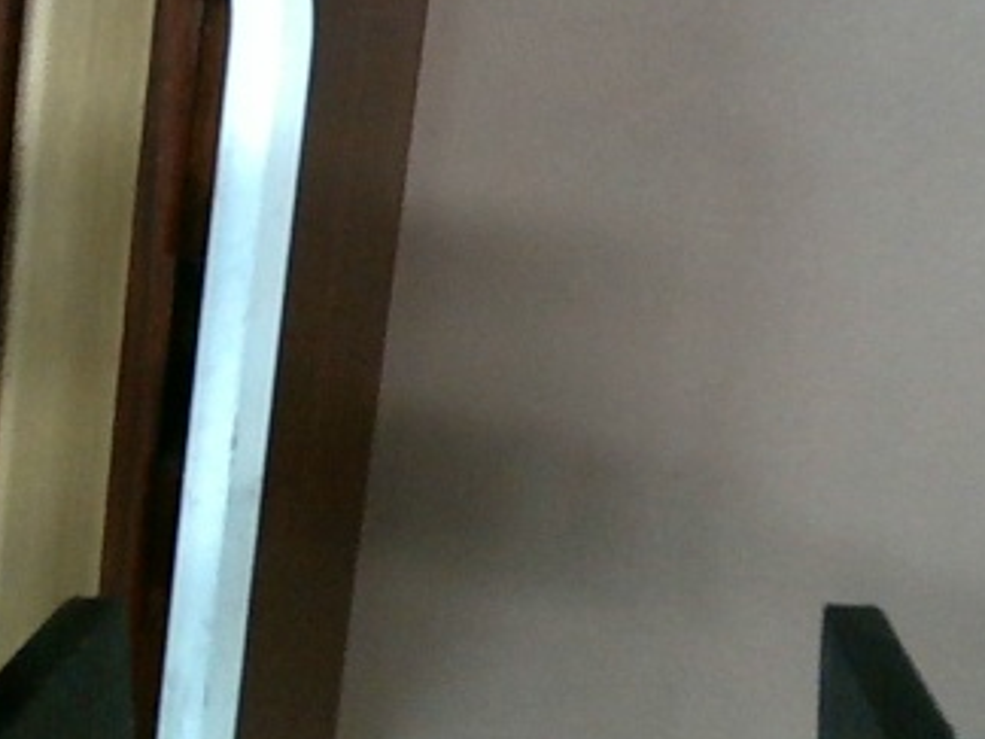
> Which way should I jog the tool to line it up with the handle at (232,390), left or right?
Left.
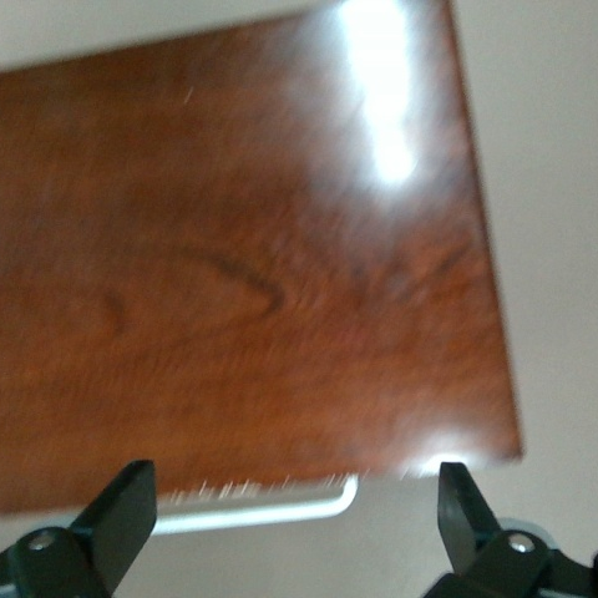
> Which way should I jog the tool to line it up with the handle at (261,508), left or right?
Left.
